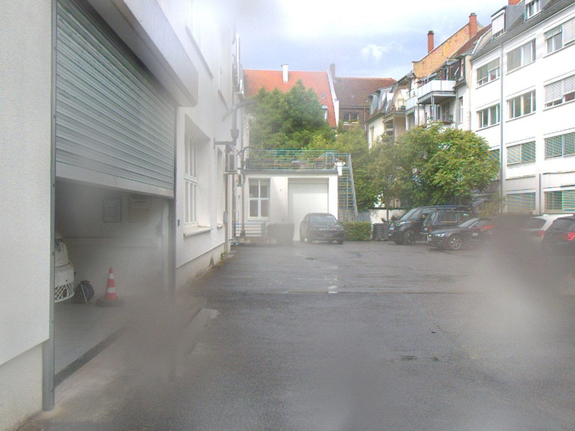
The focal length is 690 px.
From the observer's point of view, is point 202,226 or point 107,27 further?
point 202,226

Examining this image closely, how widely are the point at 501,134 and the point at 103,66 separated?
146 feet

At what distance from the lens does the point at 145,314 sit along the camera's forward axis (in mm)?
10345

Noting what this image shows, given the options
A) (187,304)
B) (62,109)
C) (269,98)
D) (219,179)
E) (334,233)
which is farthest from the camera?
(269,98)

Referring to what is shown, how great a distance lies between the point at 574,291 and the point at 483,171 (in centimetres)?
3342

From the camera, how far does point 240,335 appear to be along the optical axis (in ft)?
27.8

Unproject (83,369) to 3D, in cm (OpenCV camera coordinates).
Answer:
(-195, 141, 658)

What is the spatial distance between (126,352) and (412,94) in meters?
61.7

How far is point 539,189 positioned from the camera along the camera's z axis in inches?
1664

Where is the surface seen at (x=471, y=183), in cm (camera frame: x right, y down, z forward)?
(1189, -195, 4447)

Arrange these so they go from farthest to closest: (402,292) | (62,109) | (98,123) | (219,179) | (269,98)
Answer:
(269,98) → (219,179) → (402,292) → (98,123) → (62,109)

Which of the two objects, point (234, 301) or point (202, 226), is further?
point (202, 226)

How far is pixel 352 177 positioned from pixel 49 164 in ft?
142

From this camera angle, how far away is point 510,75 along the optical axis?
46207 millimetres

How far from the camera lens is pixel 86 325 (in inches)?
362

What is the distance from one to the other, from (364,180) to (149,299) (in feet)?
137

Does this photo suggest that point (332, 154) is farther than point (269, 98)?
No

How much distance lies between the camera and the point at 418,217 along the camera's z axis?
35.0 metres

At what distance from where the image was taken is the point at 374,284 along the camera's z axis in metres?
13.5

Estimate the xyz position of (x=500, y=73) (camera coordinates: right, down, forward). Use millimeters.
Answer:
(14850, -9416, 47825)

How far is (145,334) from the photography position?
8.60 meters

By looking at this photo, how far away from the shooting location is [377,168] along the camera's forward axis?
155 feet

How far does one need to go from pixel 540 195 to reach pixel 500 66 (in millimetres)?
10453
